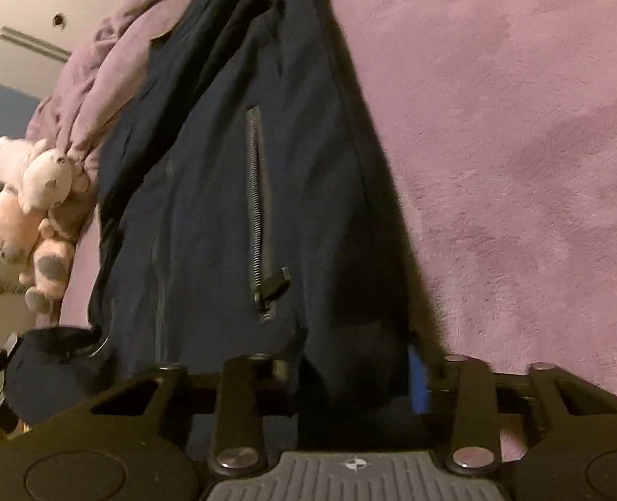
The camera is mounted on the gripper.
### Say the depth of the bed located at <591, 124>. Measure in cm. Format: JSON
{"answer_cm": 10.4}

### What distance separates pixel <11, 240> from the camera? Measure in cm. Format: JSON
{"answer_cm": 108.3}

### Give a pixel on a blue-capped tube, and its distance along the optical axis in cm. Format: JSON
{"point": null, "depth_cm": null}

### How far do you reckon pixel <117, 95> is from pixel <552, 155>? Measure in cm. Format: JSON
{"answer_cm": 93.3}

